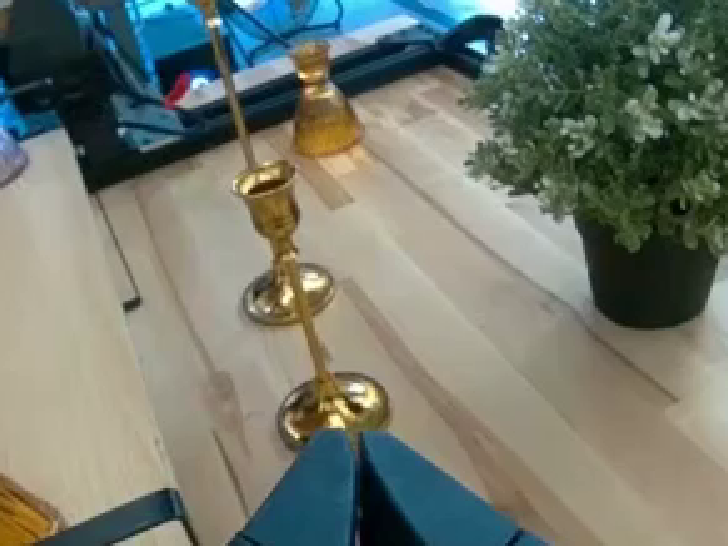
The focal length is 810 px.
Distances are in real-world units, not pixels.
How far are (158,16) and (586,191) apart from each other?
248.3cm

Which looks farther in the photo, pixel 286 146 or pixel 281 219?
pixel 286 146

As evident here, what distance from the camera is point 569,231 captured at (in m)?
0.591

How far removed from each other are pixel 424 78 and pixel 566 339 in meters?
0.445

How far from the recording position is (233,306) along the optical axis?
589mm

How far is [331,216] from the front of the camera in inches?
26.53

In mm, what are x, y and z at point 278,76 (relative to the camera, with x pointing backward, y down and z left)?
(-902, -214, 96)

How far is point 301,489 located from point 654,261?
1.340ft

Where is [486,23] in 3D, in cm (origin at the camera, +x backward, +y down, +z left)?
(-86.4, -25.3, -12.2)

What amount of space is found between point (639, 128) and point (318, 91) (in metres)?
0.435

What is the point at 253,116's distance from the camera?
840 mm

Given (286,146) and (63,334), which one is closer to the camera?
(63,334)

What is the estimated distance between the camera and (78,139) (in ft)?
2.559

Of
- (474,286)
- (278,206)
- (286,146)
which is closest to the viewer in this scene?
(278,206)

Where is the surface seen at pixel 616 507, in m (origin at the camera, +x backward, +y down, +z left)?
(-0.392, 0.112, -0.120)

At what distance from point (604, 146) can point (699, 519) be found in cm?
17.6

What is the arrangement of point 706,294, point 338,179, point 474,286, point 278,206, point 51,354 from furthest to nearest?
point 338,179
point 474,286
point 706,294
point 278,206
point 51,354

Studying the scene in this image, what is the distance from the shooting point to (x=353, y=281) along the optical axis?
58.8 centimetres

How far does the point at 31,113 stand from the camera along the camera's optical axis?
2.487 ft

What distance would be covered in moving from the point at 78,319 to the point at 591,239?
29.2 centimetres

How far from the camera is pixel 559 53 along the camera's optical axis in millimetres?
405

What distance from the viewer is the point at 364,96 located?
0.861 metres

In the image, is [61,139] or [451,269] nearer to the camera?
[61,139]
